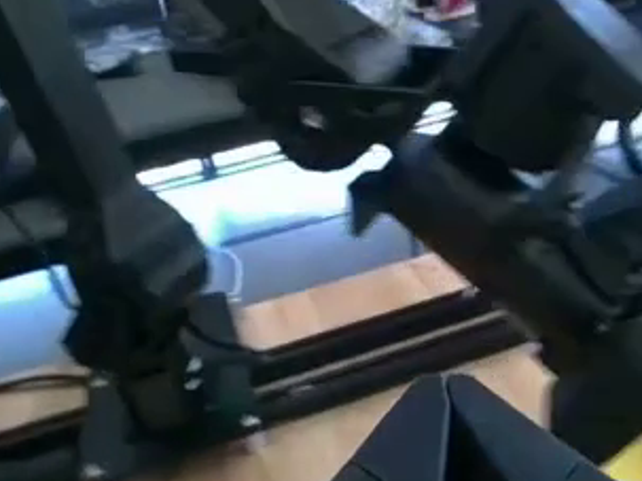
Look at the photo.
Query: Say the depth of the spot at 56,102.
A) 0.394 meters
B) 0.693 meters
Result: A) 0.394 meters
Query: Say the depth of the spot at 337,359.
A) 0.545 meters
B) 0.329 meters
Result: A) 0.545 meters
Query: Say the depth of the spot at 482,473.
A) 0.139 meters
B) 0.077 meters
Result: B) 0.077 meters
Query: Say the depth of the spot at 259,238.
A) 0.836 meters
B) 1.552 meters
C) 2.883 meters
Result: C) 2.883 meters
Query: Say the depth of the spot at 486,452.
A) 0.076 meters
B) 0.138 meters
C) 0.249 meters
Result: A) 0.076 meters
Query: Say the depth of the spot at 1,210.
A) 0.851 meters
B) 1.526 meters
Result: A) 0.851 meters
